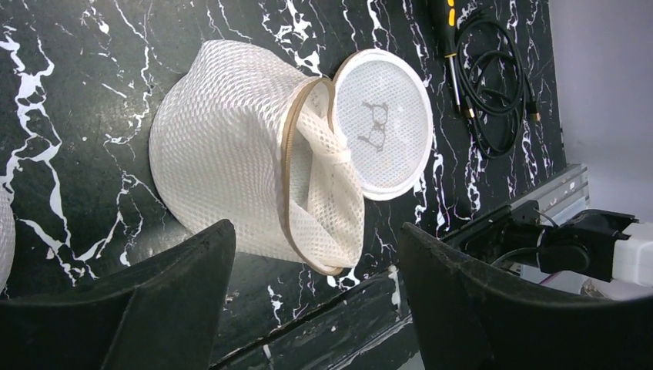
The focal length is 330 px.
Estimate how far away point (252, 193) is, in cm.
21.4
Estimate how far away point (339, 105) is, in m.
0.343
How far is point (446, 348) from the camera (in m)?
0.094
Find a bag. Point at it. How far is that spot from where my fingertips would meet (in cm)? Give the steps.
Where the fingertips would meet: at (315, 228), depth ~ 14.9 cm
Bag: at (250, 157), depth ~ 19.4 cm
Ahead = object depth - fingertip depth = 19.4 - 14.9 = 4.5 cm
Right of the fingertips ~ -3.8 cm
Down from the fingertips ~ -3.5 cm
Distance = sqrt(ahead**2 + right**2 + down**2) = sqrt(4.5**2 + (-3.8)**2 + (-3.5)**2) = 6.9 cm
